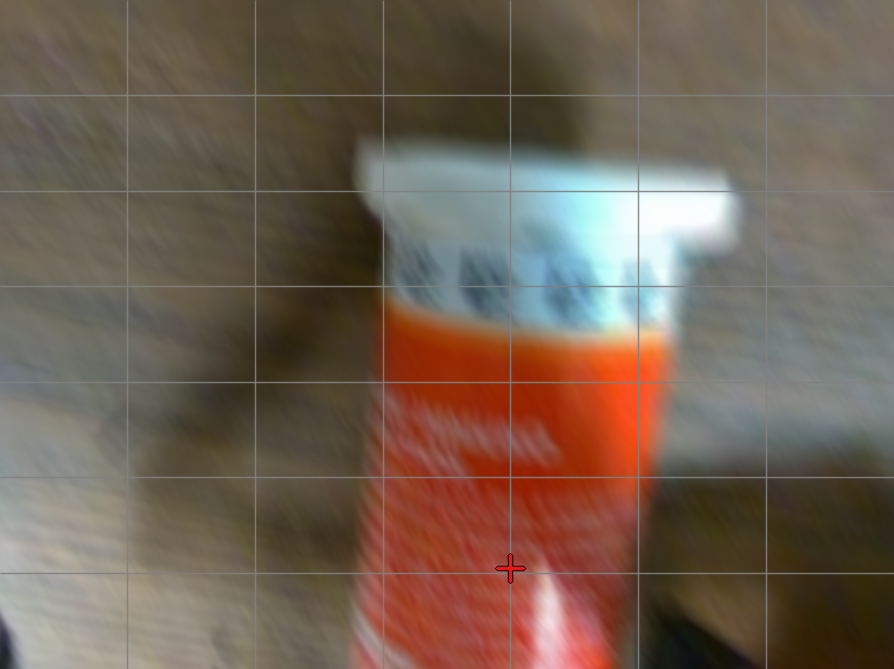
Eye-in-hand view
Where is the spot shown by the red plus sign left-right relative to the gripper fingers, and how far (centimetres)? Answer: Right 1.7 cm
